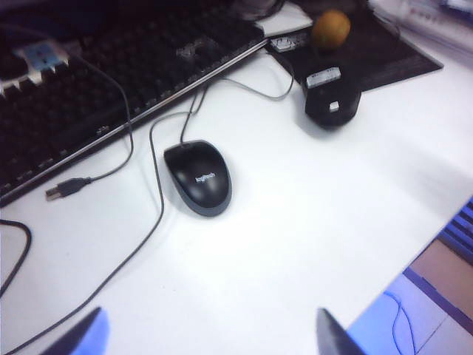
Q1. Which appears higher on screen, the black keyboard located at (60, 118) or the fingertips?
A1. the black keyboard located at (60, 118)

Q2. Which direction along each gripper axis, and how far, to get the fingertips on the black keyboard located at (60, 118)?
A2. left: 20.0 centimetres, then down: 4.7 centimetres, then forward: 30.0 centimetres

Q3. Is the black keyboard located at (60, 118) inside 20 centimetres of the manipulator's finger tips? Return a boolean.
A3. false

